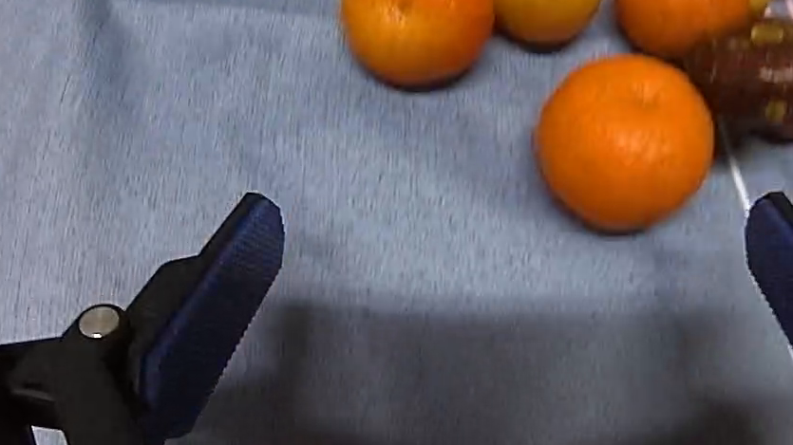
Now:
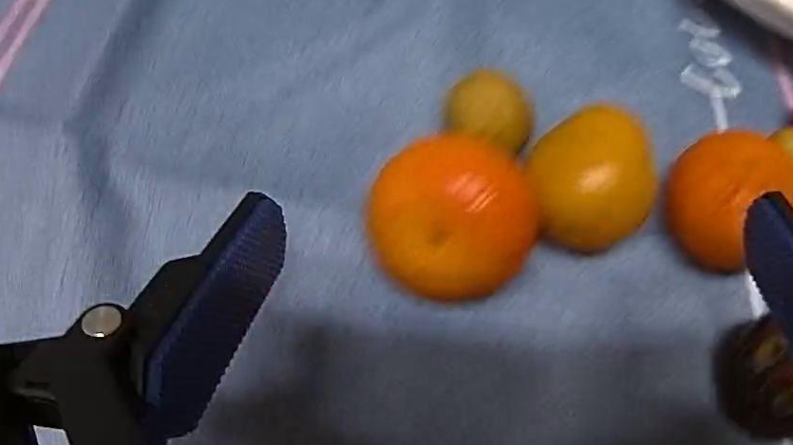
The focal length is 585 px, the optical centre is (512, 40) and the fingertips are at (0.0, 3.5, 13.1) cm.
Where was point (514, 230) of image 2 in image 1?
[471, 4]
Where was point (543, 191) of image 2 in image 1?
out of view
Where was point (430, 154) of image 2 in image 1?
out of view
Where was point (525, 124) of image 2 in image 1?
out of view
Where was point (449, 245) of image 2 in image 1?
[411, 15]
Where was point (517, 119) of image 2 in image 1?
out of view
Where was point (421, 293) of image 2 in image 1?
[389, 81]
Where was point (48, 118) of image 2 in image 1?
out of view
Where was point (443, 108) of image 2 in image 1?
out of view
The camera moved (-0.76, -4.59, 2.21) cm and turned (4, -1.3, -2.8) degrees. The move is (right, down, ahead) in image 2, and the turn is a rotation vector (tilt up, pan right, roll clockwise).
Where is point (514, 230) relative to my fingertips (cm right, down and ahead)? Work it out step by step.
Match in image 1: (471, 4)
Lens distortion: small
Corrected for the turn = (471, 4) rotated by (-4, 1.3, 2.8) degrees = (485, 43)
Shift in y = 43 - 230 = -187 px
Pixels from centre = 43 - 40 = 3 px
Depth = (focal length × move down - pixels from centre × move ahead) / shift = (585 × (-4.59) - 3 × 2.21) / (-187) = (-2685.15 - 6.63) / (-187) = -2691.78 / (-187) = 14.4 cm
Right of the camera ≈ 0.0 cm
Down from the camera ≈ 4.9 cm
Offset = (right, down, depth) - fingertips = (0.0, 4.9, 14.4) - (0.0, 3.5, 13.1) = (0.0, 1.4, 1.3) cm
Is that point where the fingertips would close? maybe
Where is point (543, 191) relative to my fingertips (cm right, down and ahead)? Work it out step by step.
Match in image 1: out of view, so can't triangulate
Depth by eye ≈ 15.1 cm
Right of the camera = (x - centre x) × depth / focal length = (543 - 512) × 15.1 / 585 = 0.8 cm
Down from the camera = (y - centre y) × depth / focal length = (191 - 40) × 15.1 / 585 = 3.9 cm
Offset = (right, down, depth) - fingertips = (0.8, 3.9, 15.1) - (0.0, 3.5, 13.1) = (0.8, 0.4, 2.0) cm
Is that point where the fingertips would close? no
